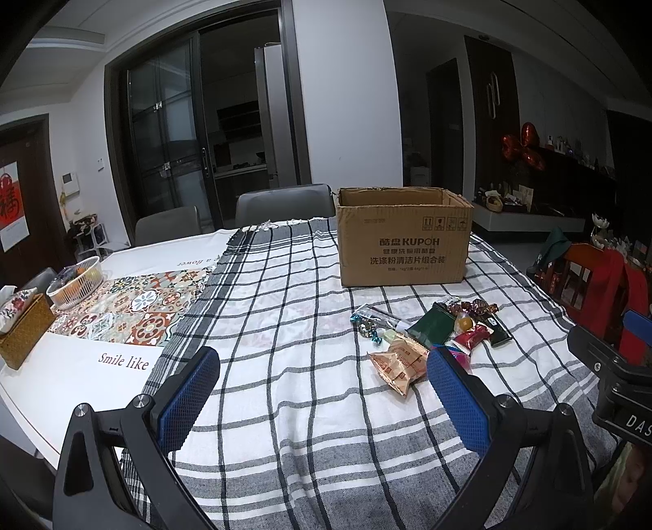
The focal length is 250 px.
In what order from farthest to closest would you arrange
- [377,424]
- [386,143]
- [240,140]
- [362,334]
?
[240,140] → [386,143] → [362,334] → [377,424]

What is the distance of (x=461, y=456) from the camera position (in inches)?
6.67

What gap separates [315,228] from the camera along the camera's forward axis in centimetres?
75.3

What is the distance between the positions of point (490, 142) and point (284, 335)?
2.79 m

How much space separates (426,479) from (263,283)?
43.1cm

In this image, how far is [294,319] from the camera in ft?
1.27

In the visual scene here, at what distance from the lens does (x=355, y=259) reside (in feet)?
1.36

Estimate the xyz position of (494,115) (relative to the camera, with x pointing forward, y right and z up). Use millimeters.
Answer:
(1681, 1729, 1633)

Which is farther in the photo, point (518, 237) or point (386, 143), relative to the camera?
point (518, 237)

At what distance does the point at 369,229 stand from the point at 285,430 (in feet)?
1.00

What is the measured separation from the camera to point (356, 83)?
1.17 m

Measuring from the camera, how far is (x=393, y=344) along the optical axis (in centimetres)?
29.2

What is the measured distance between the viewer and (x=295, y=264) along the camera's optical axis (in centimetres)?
55.0

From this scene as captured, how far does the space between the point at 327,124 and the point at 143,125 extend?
55.22 inches

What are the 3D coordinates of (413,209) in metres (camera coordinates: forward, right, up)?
(0.359, 0.138, 0.104)

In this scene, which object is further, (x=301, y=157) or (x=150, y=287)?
(x=301, y=157)

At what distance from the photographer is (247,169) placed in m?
3.12

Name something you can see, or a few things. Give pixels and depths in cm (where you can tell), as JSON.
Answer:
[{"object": "checked tablecloth", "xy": [285, 367], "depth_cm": 30.4}, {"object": "open cardboard box", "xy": [404, 245], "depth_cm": 39.3}, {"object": "woven tissue box", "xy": [23, 330]}, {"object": "patterned runner", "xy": [131, 306], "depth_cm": 46.5}, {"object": "tan biscuit pack", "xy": [401, 363], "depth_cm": 24.8}, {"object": "white basket", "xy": [75, 281]}]
